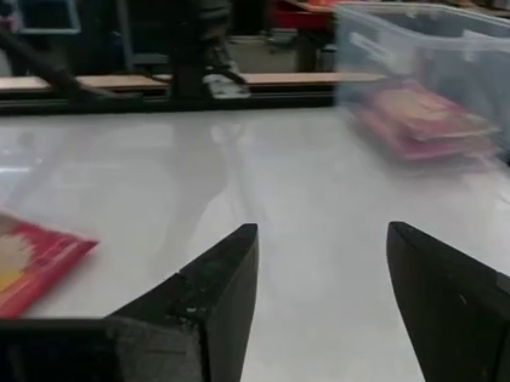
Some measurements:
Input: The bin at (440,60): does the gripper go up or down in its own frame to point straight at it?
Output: up
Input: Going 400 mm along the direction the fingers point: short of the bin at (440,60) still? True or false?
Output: false
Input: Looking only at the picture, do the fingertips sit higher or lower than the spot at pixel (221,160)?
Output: lower
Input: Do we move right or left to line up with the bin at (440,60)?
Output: right
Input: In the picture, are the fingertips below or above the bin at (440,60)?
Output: below
